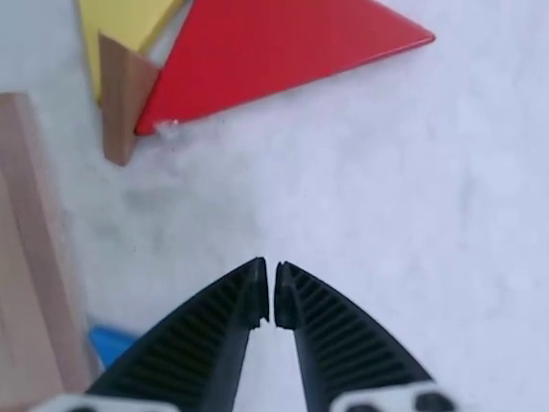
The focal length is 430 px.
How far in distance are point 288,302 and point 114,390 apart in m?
0.050

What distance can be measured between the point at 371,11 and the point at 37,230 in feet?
0.417

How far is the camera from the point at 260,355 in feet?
0.527

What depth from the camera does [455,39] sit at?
5.54 inches

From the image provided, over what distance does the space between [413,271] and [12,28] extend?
0.157 metres

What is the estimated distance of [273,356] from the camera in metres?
0.161

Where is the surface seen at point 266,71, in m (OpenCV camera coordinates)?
(-0.002, -0.042, 0.135)

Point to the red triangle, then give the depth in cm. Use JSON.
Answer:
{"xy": [264, 51], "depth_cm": 13.4}

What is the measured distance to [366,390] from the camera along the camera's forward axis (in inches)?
3.15

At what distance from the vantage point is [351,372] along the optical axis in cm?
8.7

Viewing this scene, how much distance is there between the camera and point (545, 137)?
0.145 meters

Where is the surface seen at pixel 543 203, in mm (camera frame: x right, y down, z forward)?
(92, -1, 149)

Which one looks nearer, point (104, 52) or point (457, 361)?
point (104, 52)

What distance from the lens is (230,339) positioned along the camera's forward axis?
0.330 feet

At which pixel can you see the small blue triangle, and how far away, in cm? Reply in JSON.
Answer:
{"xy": [112, 345], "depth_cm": 15.4}

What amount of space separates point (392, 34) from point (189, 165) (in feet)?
0.252

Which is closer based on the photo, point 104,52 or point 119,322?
point 104,52

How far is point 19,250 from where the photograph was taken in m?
0.154
